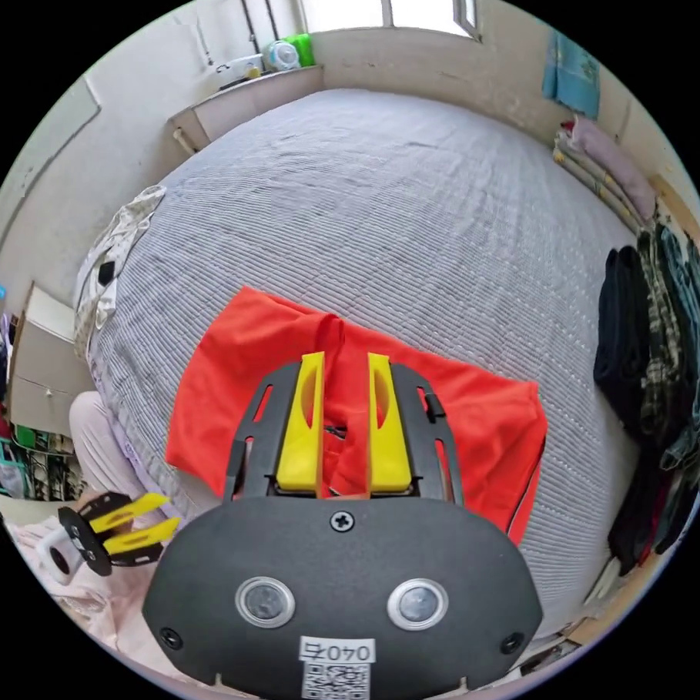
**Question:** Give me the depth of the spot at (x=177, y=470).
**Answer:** 22.1 cm

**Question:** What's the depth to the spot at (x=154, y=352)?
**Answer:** 27.3 cm

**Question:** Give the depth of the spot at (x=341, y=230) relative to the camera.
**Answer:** 33.1 cm

